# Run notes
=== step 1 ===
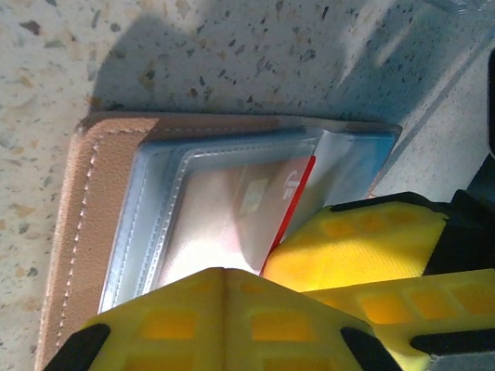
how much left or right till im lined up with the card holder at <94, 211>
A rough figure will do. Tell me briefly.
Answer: About 3 cm left.
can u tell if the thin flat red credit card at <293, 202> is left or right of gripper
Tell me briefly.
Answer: My answer: right.
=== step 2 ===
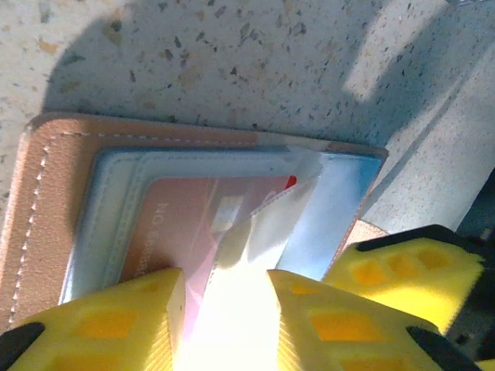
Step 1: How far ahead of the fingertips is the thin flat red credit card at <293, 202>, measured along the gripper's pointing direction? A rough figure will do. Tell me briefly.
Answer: Roughly 4 cm ahead of the tips.
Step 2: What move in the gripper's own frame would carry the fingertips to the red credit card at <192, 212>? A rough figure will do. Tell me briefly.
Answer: Shift 1 cm left, 2 cm up and 0 cm forward.
